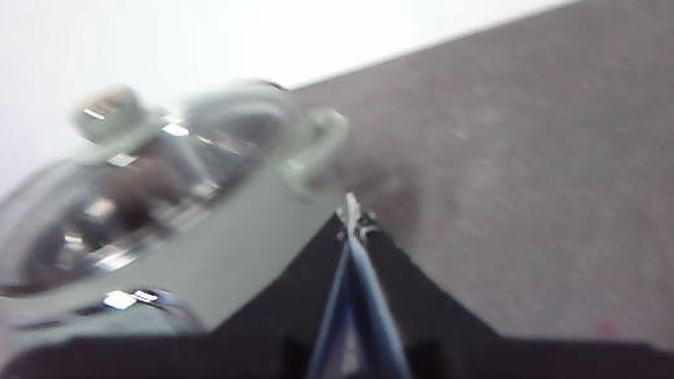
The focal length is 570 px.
The gripper, to aim squarely at the lid near (x=73, y=229), must move in the image down.
Depth-wise, along the approach, the lid near (x=73, y=229) lies in front of the fingers by 275 mm.
The side offset from the fingertips to the lid near (x=73, y=229) works out to 217 mm to the left.
